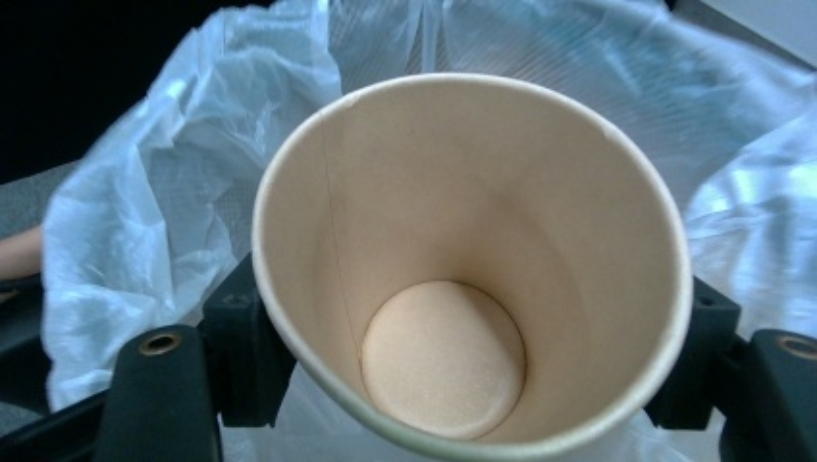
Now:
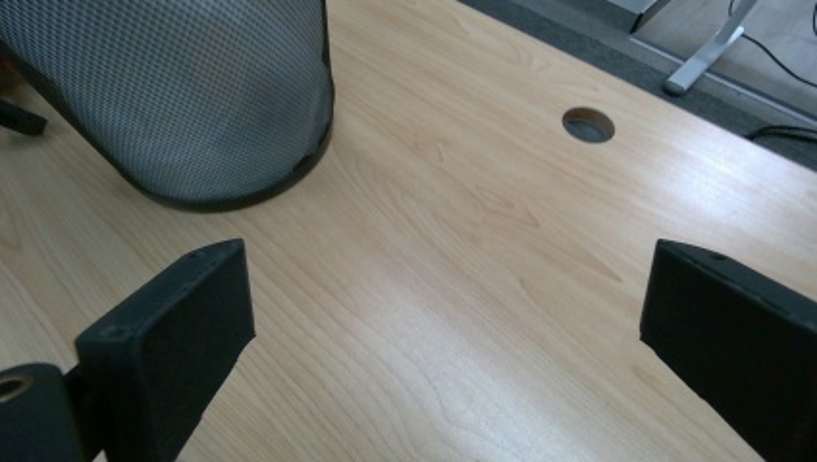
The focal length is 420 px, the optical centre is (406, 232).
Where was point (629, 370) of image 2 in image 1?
out of view
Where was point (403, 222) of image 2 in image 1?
out of view
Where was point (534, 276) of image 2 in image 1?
out of view
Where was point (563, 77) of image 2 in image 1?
out of view
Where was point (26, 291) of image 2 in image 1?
out of view
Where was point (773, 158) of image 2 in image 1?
out of view
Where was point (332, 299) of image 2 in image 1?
out of view
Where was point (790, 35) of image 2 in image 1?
out of view
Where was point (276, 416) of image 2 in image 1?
out of view
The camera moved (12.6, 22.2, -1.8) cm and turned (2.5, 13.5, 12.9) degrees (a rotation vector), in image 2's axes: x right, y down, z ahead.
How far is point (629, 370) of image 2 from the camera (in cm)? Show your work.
Same point in image 1: out of view, so can't triangulate
Depth ~ 27.2 cm
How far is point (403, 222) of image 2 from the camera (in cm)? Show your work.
Same point in image 1: out of view, so can't triangulate
Depth ~ 33.2 cm
